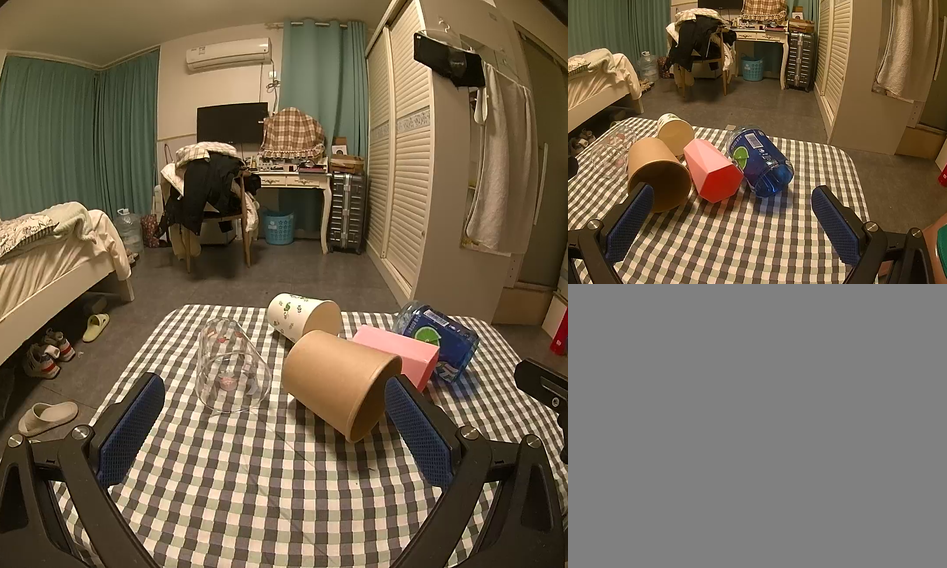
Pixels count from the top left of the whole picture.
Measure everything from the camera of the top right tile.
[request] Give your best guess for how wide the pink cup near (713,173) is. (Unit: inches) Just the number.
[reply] 2.3
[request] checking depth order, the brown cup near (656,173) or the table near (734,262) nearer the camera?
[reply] table
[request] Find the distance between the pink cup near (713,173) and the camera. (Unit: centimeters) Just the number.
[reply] 23.6
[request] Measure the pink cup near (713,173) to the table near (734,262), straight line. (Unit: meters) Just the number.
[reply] 0.116
